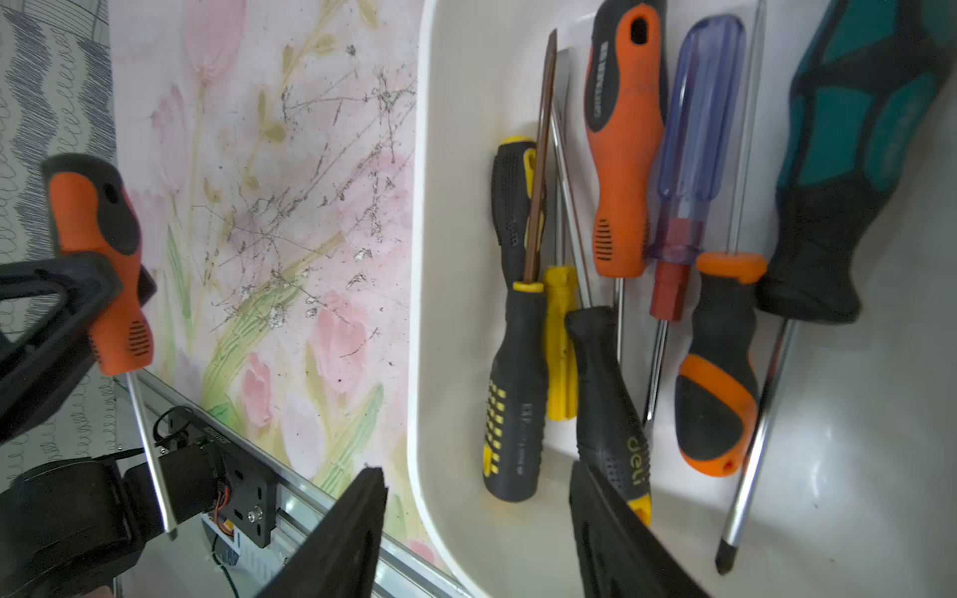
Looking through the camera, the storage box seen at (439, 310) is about fourteen centimetres away.
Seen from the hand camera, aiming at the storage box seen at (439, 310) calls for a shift up.
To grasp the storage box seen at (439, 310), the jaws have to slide left.
